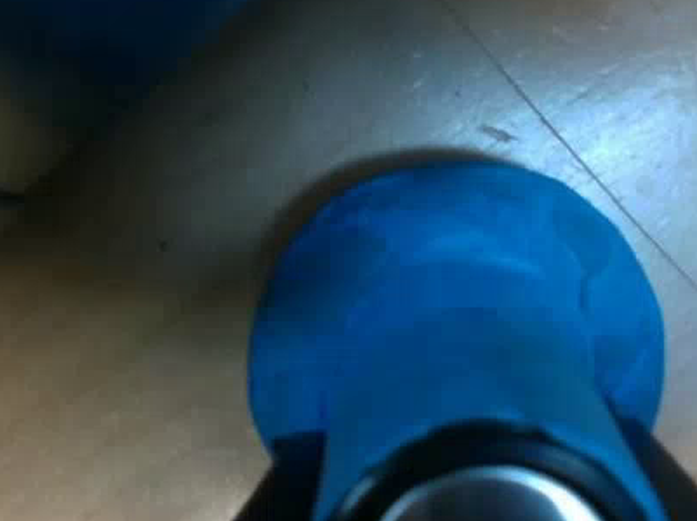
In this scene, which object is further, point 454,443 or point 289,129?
point 289,129

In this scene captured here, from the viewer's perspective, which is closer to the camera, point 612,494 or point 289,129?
point 612,494

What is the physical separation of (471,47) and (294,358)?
0.147 feet

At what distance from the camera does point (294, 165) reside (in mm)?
133

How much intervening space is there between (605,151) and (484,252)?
0.03m

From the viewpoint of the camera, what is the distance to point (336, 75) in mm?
131

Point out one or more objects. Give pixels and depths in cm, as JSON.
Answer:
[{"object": "blue tamper", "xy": [458, 304], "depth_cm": 10.3}]

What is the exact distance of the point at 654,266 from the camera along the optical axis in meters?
0.14

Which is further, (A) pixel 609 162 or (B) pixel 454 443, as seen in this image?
(A) pixel 609 162

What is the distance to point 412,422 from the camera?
0.254 ft

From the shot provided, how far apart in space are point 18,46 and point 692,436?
0.10 m

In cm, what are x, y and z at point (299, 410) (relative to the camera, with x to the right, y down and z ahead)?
(-0.5, 1.6, 11.6)

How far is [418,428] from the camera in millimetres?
76

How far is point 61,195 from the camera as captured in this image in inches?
5.25

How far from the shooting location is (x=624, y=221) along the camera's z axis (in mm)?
134

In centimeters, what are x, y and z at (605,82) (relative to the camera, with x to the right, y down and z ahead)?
(3.2, -2.2, 13.1)

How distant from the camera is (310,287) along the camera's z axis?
12.0 centimetres

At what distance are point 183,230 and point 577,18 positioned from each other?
0.183 feet
